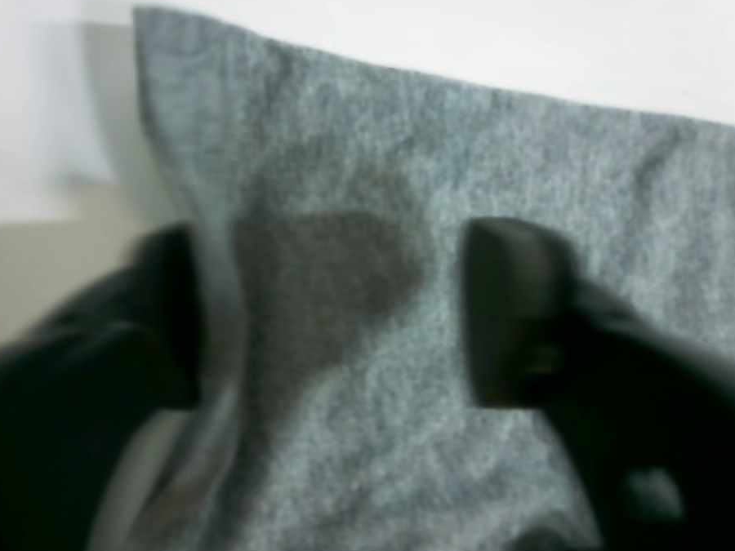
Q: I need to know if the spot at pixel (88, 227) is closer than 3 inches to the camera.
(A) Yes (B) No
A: B
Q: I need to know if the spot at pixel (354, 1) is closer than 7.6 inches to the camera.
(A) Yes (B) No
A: A
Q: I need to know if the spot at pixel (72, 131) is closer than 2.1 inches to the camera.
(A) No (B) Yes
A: A
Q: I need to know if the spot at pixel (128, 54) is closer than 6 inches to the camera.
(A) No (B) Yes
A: B
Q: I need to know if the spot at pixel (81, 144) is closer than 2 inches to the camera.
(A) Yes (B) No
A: B
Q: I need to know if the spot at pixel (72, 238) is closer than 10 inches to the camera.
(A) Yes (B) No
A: A
